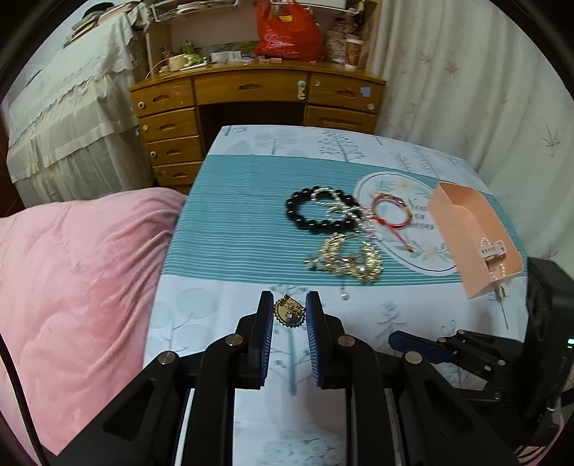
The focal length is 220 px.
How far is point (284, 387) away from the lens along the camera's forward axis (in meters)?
0.16

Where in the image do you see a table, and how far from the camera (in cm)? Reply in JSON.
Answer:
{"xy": [229, 222], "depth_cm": 26.2}

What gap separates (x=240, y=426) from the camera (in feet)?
0.44

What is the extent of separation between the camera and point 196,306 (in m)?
0.20

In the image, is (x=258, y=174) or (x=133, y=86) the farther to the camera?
(x=133, y=86)

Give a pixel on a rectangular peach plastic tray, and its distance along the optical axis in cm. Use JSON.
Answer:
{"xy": [462, 229], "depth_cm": 22.3}

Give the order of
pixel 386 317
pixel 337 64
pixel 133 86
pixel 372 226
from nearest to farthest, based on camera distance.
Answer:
pixel 386 317 → pixel 372 226 → pixel 133 86 → pixel 337 64

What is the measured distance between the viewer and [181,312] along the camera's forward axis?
0.19 meters

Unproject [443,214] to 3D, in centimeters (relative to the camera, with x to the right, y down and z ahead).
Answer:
(23.2, -4.3, 26.3)

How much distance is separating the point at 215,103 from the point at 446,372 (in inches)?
43.42

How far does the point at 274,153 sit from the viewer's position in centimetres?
35.7

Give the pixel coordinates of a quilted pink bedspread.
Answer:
[72,272]

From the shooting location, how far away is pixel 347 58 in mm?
785

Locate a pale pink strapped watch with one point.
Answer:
(492, 248)

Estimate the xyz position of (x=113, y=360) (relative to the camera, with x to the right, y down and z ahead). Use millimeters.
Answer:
(-303, 206, 257)

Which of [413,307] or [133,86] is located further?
[133,86]

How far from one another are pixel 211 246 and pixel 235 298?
0.07 m

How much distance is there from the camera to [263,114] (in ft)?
2.88

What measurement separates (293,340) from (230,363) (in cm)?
12.7

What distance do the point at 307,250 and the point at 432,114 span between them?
2.307 ft

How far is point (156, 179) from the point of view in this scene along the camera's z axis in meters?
1.18
